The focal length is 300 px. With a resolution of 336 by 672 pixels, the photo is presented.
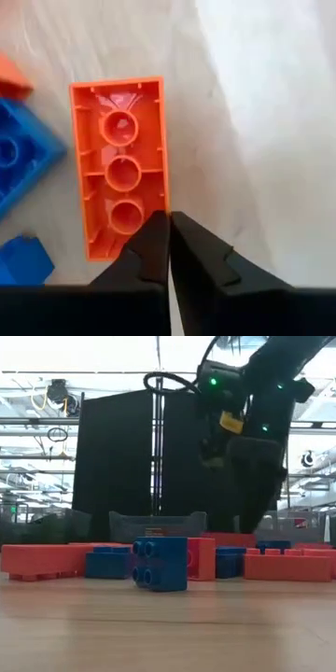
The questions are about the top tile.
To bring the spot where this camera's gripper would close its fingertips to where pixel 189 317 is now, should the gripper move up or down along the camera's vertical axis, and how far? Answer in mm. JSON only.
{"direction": "down", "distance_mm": 21}

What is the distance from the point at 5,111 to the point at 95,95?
4.2 centimetres

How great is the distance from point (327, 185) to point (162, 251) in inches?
4.12

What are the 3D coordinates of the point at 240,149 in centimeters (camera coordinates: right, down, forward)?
(3.3, -0.9, 14.2)

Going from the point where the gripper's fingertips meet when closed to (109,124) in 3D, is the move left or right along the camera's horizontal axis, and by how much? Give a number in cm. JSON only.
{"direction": "left", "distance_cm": 2.3}

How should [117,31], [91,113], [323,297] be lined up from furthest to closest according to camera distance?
[117,31], [91,113], [323,297]

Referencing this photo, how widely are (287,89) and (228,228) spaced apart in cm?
6.9

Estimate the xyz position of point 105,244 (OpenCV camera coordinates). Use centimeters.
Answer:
(-2.4, 2.9, 11.3)

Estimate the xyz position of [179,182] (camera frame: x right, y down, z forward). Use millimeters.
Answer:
(5, 7, 144)

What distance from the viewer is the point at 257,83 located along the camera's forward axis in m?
0.138

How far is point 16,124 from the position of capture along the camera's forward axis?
4.71 inches

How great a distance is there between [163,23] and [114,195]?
0.264 ft

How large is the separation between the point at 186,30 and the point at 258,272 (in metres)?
0.110

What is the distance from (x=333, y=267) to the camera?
0.149 meters

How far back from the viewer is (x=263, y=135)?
14.1cm

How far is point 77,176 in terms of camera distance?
14.4 cm

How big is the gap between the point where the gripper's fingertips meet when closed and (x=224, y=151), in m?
0.048

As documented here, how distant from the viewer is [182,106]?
0.458 ft

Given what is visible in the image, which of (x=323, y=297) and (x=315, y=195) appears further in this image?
(x=315, y=195)

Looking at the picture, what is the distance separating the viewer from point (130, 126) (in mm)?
108

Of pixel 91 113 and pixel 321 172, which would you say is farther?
pixel 321 172

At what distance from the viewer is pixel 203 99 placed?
5.48 inches

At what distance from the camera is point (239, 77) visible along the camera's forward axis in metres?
0.138

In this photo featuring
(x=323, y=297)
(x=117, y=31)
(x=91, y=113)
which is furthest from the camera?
(x=117, y=31)

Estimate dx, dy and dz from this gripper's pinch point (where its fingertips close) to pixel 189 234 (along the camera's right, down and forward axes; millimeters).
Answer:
(3, -1, -27)

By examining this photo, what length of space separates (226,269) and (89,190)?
0.204 feet
